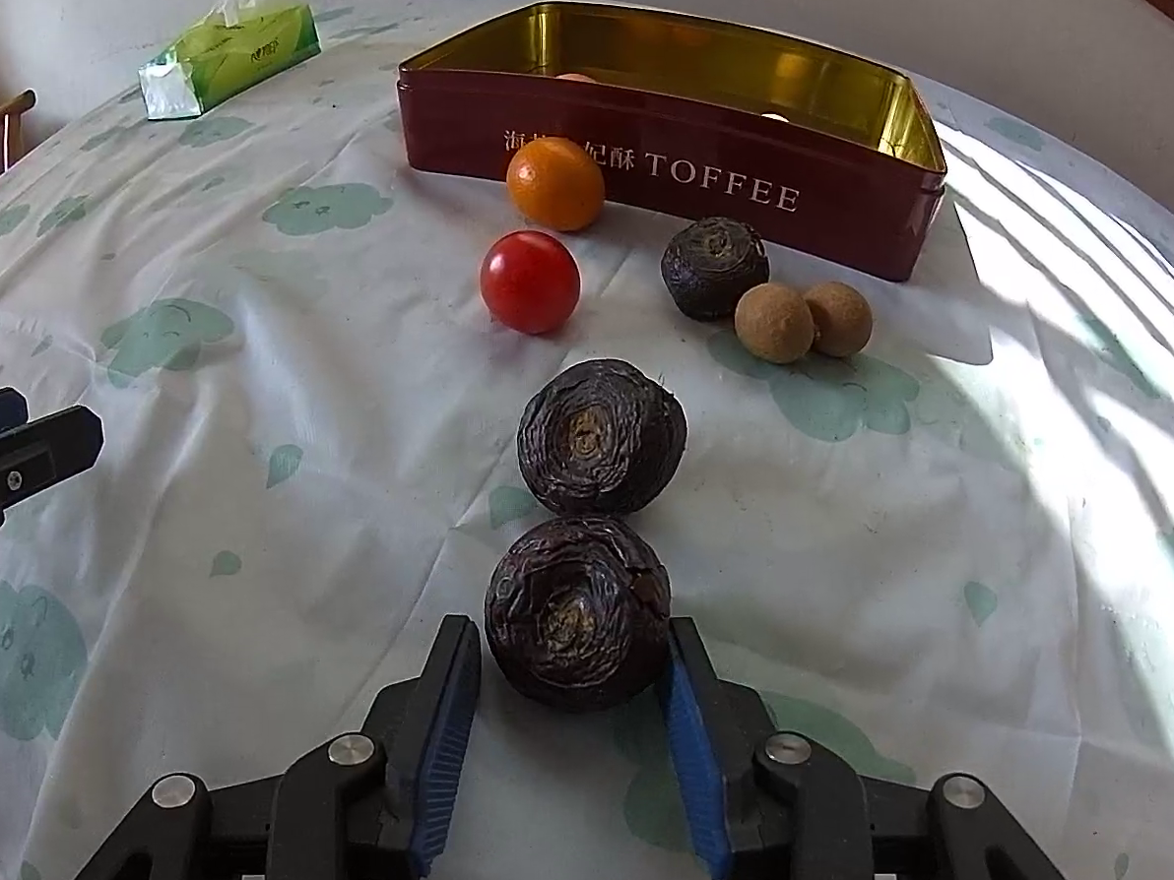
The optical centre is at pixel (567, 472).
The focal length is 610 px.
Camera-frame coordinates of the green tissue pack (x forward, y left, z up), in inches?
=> (13.3, 9.7, 14.3)
